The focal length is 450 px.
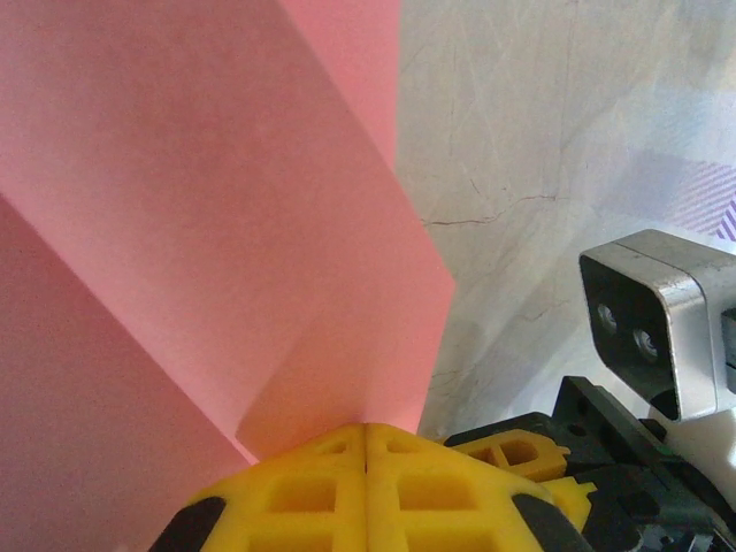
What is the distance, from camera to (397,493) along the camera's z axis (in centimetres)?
6.4

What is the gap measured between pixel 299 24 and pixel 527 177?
0.294 ft

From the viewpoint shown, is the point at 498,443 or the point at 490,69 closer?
the point at 490,69

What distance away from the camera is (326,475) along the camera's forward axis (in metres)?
0.070

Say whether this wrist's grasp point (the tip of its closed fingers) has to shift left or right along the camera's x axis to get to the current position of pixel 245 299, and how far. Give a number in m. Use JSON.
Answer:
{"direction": "left", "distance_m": 0.020}

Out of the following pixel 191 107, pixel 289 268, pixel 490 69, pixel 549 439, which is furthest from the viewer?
pixel 549 439

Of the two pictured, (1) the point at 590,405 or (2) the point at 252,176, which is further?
(1) the point at 590,405

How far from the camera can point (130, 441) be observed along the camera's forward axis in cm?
7.1

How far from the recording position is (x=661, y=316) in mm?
112

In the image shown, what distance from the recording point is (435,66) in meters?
0.088

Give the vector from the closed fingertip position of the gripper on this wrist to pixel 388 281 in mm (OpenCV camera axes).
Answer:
(5, -34, 12)

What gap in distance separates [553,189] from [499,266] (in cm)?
3.4

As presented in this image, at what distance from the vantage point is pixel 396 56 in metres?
0.080

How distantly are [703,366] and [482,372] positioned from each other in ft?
0.223

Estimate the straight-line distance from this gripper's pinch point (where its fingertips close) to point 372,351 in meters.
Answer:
0.026

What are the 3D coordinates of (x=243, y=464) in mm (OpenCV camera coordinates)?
(-24, 38, 91)

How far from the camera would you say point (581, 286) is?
21.1 centimetres

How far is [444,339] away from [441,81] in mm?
73

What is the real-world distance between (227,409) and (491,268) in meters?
0.089

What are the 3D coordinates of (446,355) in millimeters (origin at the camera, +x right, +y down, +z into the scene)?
(26, 24, 138)

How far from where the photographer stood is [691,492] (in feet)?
0.415

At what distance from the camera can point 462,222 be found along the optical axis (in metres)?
0.116

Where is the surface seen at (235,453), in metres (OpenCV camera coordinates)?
(-0.025, 0.035, 0.088)

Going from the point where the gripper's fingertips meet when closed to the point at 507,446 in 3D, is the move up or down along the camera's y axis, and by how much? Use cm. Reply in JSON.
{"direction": "down", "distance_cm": 2.0}

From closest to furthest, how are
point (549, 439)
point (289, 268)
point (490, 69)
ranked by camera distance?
point (289, 268) → point (490, 69) → point (549, 439)
